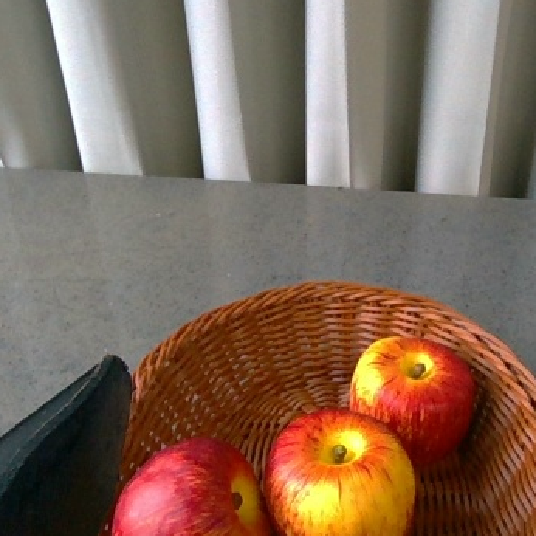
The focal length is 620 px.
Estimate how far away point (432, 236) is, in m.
0.620
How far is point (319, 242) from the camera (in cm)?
61.2
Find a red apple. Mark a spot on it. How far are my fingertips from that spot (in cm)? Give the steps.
Where the fingertips would meet: at (372, 380), depth ~ 10.2 cm
Red apple: at (414, 383), depth ~ 33.5 cm
Ahead = object depth - fingertip depth = 33.5 - 10.2 = 23.3 cm
Right of the fingertips ~ 4.3 cm
Down from the fingertips ~ 5.1 cm
Straight-line distance = sqrt(ahead**2 + right**2 + down**2) = sqrt(23.3**2 + 4.3**2 + 5.1**2) = 24.2 cm
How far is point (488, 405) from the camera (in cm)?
35.5
